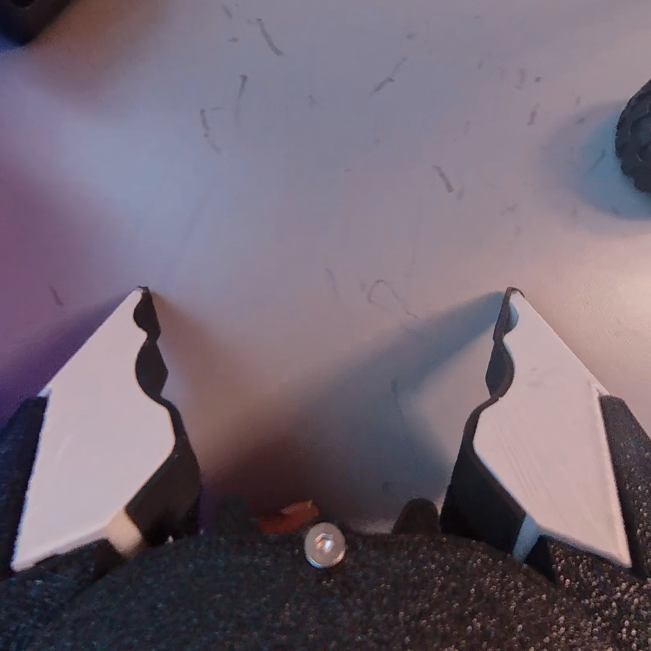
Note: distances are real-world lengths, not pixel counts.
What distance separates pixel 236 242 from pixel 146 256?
0.037 m

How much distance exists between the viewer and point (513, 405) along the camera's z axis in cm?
7.9

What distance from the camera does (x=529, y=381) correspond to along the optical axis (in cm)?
8.6

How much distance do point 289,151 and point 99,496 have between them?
0.139m

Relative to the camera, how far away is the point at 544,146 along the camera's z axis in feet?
0.494

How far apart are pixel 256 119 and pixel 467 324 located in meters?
0.125

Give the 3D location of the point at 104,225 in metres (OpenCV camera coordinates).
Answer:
(-0.090, -0.042, 0.149)

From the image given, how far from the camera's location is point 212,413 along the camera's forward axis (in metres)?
0.138

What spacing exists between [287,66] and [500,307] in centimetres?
14.0

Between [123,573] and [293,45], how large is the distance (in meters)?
0.194

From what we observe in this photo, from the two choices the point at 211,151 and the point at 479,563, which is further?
the point at 211,151

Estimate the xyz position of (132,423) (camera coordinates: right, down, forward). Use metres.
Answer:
(-0.040, 0.020, 0.076)

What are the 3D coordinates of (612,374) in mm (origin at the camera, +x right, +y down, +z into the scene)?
(112, 18, 137)

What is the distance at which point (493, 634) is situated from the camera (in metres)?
0.044

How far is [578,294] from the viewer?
0.142m

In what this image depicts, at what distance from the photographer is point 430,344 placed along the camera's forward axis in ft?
0.460

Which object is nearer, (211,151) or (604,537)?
(604,537)

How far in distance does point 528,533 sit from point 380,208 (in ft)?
0.402

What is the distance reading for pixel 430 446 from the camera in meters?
0.135

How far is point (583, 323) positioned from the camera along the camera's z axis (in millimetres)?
140
